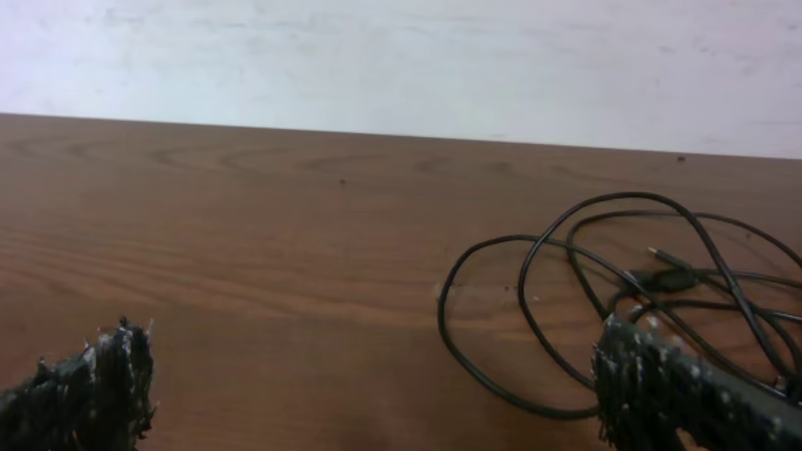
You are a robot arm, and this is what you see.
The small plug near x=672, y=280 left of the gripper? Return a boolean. false
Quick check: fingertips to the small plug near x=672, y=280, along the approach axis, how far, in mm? 228 mm ahead.
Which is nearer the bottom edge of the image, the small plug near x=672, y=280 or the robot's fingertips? The robot's fingertips are nearer the bottom of the image than the small plug near x=672, y=280.
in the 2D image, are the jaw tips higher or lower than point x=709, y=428 The jaw tips are higher in the 2D image.
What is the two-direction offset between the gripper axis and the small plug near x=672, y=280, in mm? Shift 247 mm to the right and 134 mm down.
